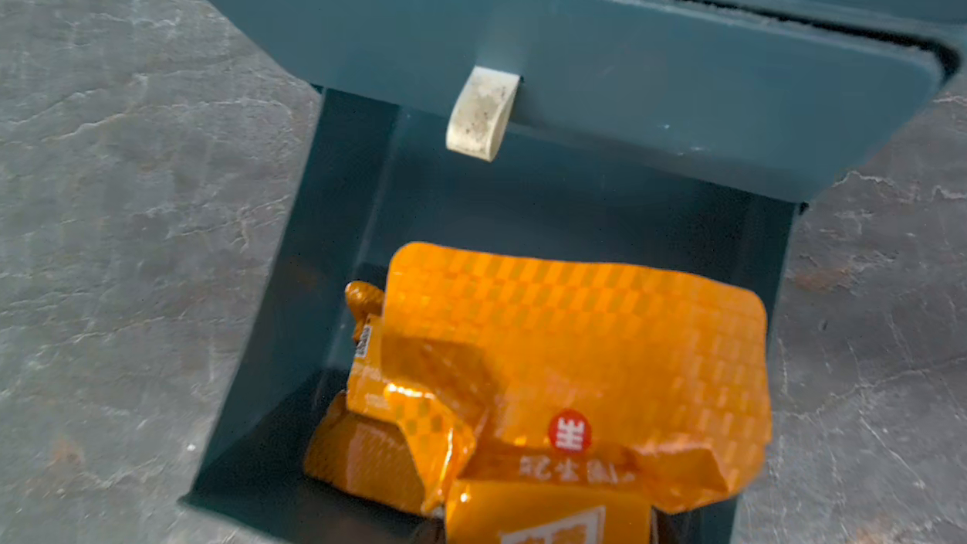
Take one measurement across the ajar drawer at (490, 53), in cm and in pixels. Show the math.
Physical span ≈ 18.6 cm
Edge pixels: (210, 1), (895, 129)
Span in pixels = sqrt((895 - 210)^2 + (129 - 1)^2) = 697 px
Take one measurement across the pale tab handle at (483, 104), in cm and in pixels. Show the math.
Physical span ≈ 2.4 cm
Edge pixels: (467, 155), (495, 70)
Span in pixels = sqrt((495 - 467)^2 + (155 - 70)^2) = 89 px
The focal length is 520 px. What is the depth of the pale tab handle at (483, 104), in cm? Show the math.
Depth = focal length * physical span / span in pixels = 520 * 2.4 / 89 = 14.0 cm
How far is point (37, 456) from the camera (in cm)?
27.3
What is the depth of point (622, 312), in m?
0.089
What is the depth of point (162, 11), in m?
0.322
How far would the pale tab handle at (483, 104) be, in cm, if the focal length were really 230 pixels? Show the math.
Depth = focal length * physical span / span in pixels = 230 * 2.4 / 89 = 6.2 cm
